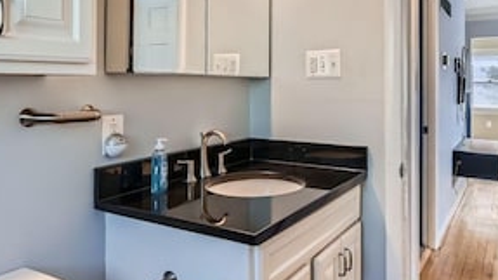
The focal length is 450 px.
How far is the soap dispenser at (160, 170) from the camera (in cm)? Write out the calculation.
Opposite edges: (159, 137), (159, 195)
Real size: about 19.9 cm
Apparent size = 195 - 137 = 58 px
Distance from the camera = focal length * real size / apparent size = 450 * 19.9 / 58 = 154.4 cm
